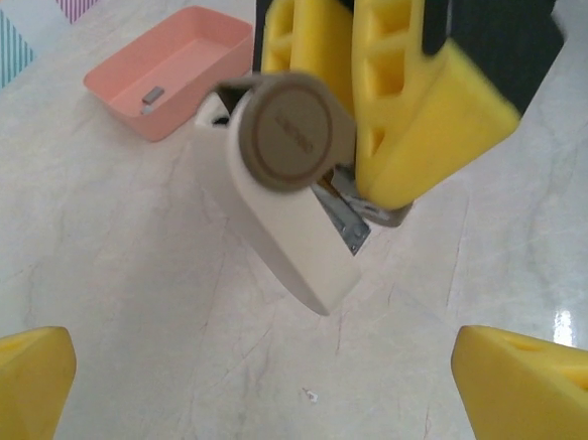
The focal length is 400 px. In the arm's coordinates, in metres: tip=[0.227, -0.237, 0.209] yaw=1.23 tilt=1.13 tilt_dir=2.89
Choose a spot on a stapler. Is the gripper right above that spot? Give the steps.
Stapler: pixel (289, 198)
Going straight down, the gripper lands: below the image
Gap right in the image ≈ 0.011 m
Gap up in the image ≈ 0.026 m
Image right, in the arm's axes = (cos(yaw), sin(yaw)) = (cos(1.23), sin(1.23)) = (0.334, 0.942)
Image up, in the arm's axes = (-sin(yaw), cos(yaw)) = (-0.942, 0.334)
Move = gap right × image right + gap up × image up = 0.011 × (0.334, 0.942) + 0.026 × (-0.942, 0.334) = (-0.021, 0.019) m
Goal = tip + move = (0.227, -0.237) + (-0.021, 0.019) = (0.206, -0.218) m
Distance to move = √((-0.021)² + 0.019²) = 0.028 m
Lined up (within 0.02 m)? 0.028 ≥ 0.02, so no
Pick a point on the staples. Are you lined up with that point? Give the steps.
Staples: pixel (152, 95)
Going straight down, the gripper lands: below the image
Gap right in the image ≈ -0.163 m
Gap up in the image ≈ 0.364 m
Image right, in the arm's axes = (cos(yaw), sin(yaw)) = (cos(1.23), sin(1.23)) = (0.334, 0.942)
Image up, in the arm's axes = (-sin(yaw), cos(yaw)) = (-0.942, 0.334)
Move = gap right × image right + gap up × image up = -0.163 × (0.334, 0.942) + 0.364 × (-0.942, 0.334) = (-0.397, -0.032) m
Goal = tip + move = (0.227, -0.237) + (-0.397, -0.032) = (-0.170, -0.269) m
Distance to move = √((-0.397)² + (-0.032)²) = 0.398 m
Lined up (within 0.02 m)? 0.398 ≥ 0.02, so no
